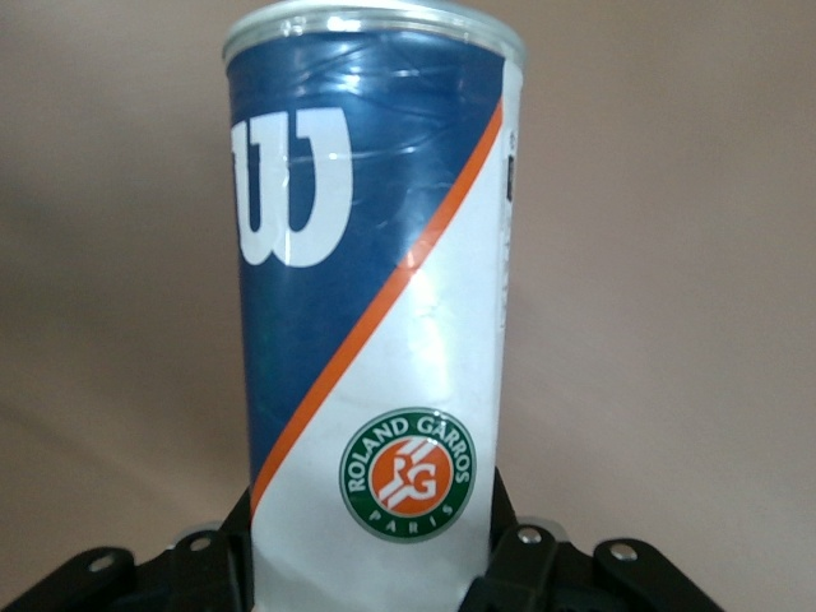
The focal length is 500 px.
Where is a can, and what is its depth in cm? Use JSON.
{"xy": [375, 107], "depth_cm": 8.8}
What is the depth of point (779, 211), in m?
0.339
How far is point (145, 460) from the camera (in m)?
0.293
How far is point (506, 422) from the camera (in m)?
0.324
